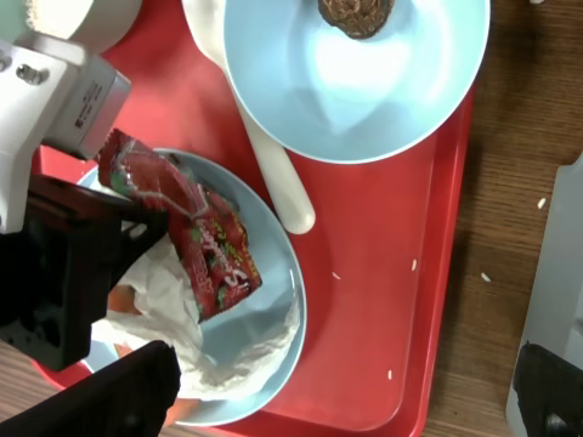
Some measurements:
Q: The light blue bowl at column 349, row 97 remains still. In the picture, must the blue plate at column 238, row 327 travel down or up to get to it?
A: up
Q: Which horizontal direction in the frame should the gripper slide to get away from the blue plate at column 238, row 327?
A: right
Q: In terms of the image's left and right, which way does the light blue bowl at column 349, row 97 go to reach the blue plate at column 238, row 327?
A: left
